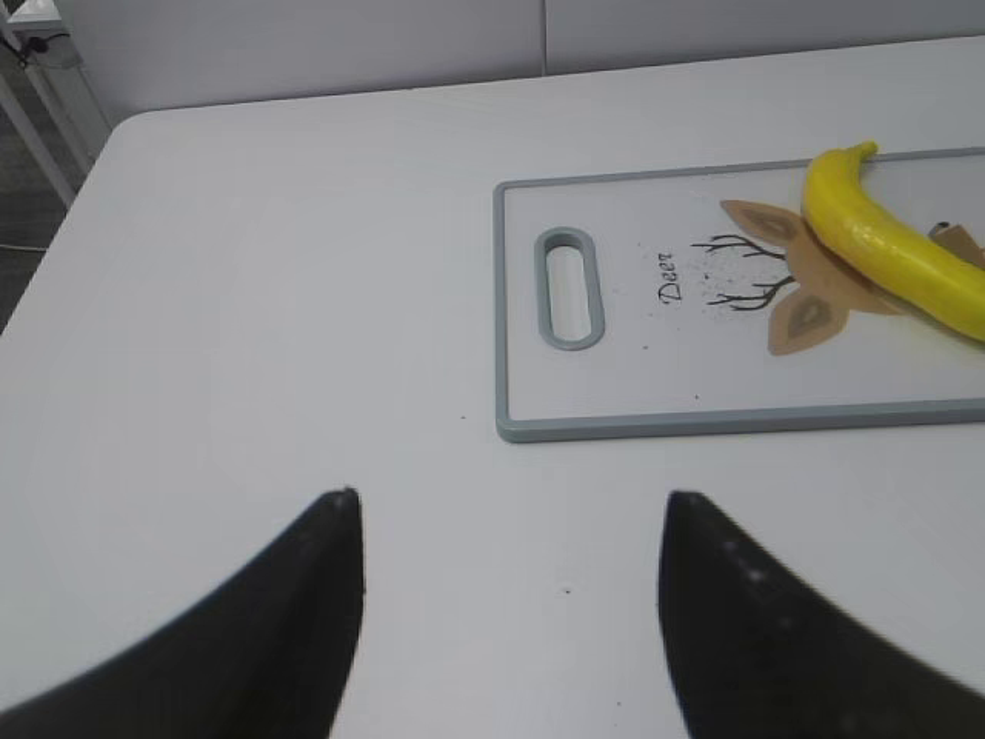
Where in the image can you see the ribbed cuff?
I don't see a ribbed cuff.

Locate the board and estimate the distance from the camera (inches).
676,417, 16.2 in

